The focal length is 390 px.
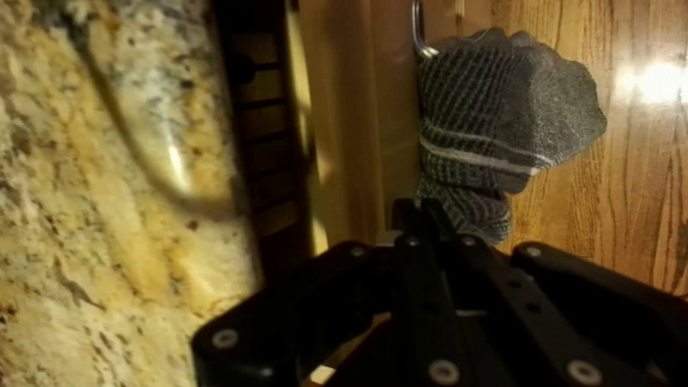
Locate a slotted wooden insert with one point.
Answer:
(269, 145)

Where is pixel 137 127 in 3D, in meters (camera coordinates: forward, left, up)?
(0.120, 0.063, 0.021)

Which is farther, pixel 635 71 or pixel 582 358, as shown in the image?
pixel 635 71

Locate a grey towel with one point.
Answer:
(484, 113)

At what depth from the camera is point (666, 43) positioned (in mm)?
779

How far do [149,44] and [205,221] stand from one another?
0.178 ft

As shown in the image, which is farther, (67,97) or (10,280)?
(10,280)

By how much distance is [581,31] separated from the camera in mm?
835

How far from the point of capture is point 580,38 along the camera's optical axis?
2.755 feet

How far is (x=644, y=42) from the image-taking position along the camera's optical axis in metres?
0.79

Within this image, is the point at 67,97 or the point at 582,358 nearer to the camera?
the point at 582,358

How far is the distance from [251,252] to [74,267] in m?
0.08

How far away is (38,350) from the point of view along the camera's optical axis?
20.6 centimetres

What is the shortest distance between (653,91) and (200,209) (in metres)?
0.99

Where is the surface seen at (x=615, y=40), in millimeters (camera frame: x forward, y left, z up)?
(814, -555, 319)

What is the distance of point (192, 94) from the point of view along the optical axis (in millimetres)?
119

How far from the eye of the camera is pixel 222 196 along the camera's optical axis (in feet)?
0.42

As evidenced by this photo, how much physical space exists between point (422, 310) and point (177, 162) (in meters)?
0.08

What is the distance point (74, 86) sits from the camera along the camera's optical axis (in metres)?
0.12
